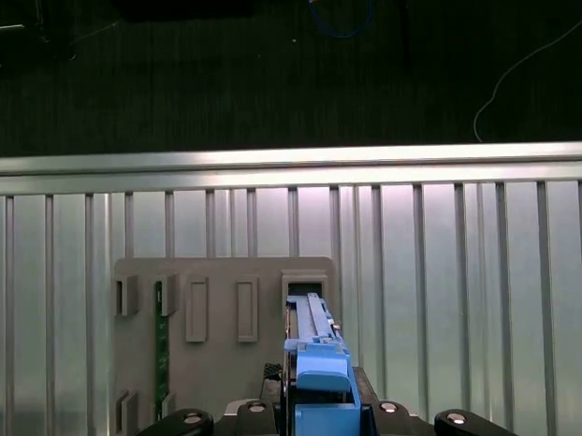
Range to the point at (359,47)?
about 114.9cm
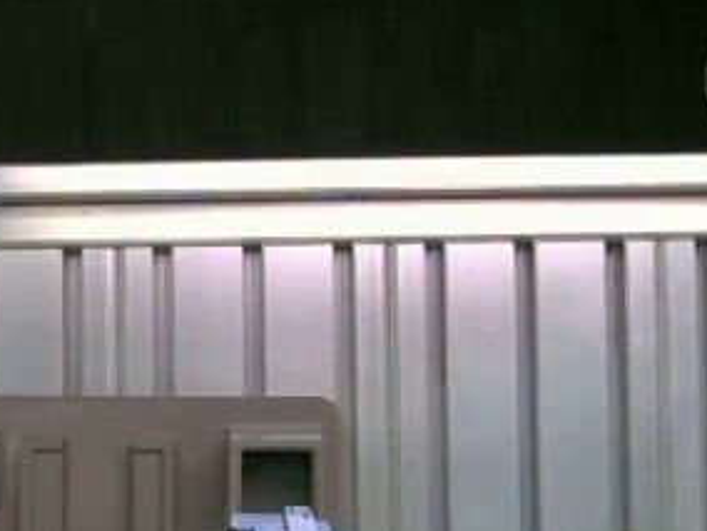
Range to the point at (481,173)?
about 44.3cm
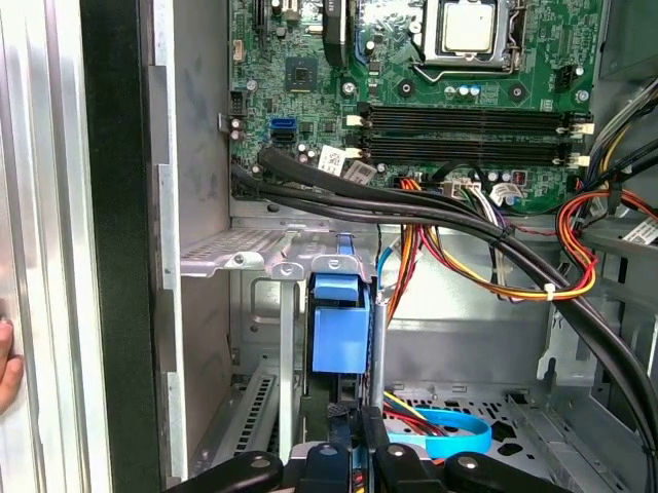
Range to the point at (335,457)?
about 10.8cm
